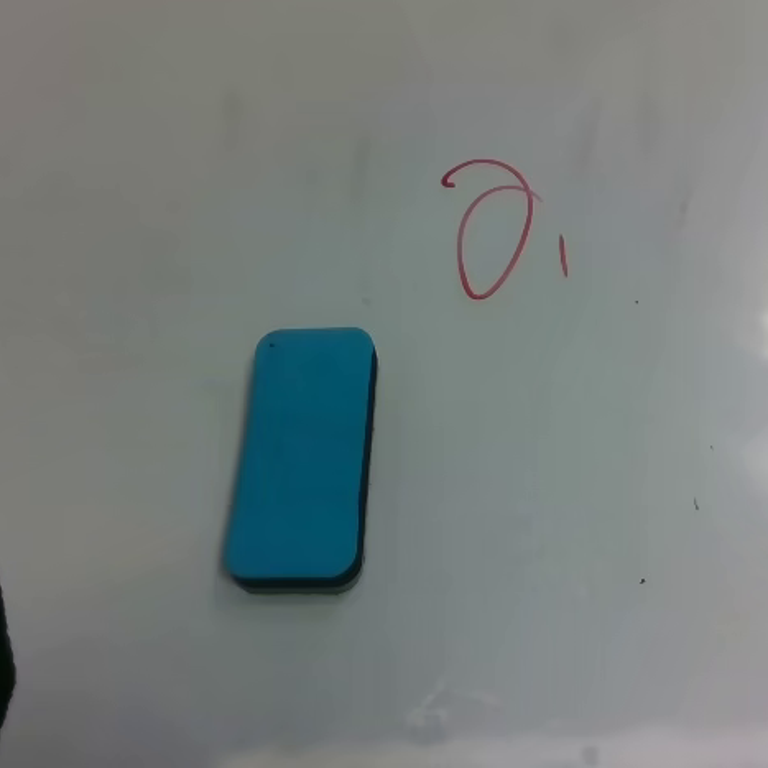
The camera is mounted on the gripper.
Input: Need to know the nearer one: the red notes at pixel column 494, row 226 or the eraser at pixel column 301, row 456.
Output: eraser
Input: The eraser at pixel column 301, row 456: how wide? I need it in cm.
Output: 5.4
